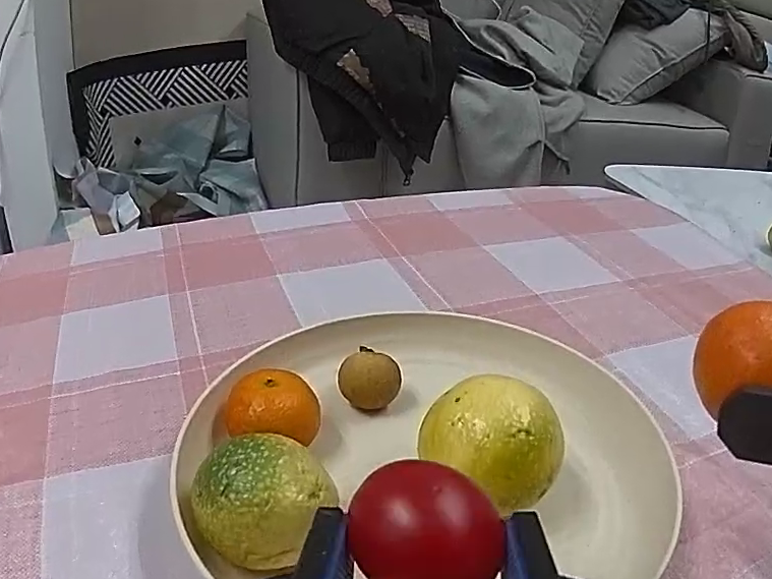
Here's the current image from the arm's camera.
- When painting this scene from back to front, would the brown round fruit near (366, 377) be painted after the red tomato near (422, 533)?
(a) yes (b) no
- (b) no
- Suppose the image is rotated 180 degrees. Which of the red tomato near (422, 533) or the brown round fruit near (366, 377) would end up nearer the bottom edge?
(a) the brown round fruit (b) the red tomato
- (a) the brown round fruit
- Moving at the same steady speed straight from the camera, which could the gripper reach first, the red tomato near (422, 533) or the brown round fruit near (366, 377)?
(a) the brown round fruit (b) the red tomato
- (b) the red tomato
